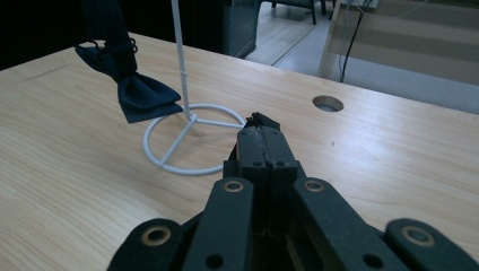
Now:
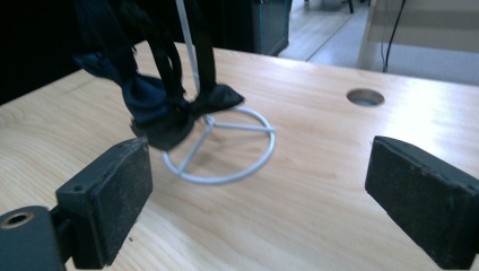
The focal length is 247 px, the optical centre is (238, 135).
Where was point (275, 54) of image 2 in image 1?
[242, 57]
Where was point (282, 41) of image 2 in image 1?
[250, 44]
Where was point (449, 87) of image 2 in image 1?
[393, 99]
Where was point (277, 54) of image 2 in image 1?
[244, 57]
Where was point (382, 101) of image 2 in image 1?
[342, 107]
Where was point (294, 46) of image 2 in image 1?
[260, 51]
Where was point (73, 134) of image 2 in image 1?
[43, 124]
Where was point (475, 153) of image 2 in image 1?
[409, 153]
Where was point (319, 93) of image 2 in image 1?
[288, 97]
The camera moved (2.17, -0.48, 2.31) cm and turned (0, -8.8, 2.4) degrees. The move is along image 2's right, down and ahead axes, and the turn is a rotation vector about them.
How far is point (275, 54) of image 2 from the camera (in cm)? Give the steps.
In image 1: (242, 57)
Lens distortion: small
Corrected for the turn = (242, 57) rotated by (0, 8.8, -2.4) degrees = (277, 55)
Parallax in x = 277 - 275 = 2 px, too small to triangulate
Depth by eye ≈ 190.4 cm
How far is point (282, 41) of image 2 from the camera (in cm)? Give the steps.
In image 1: (250, 44)
Lens distortion: small
Corrected for the turn = (250, 44) rotated by (0, 8.8, -2.4) degrees = (285, 41)
Parallax in x = 285 - 282 = 3 px, too small to triangulate
Depth by eye ≈ 195.3 cm
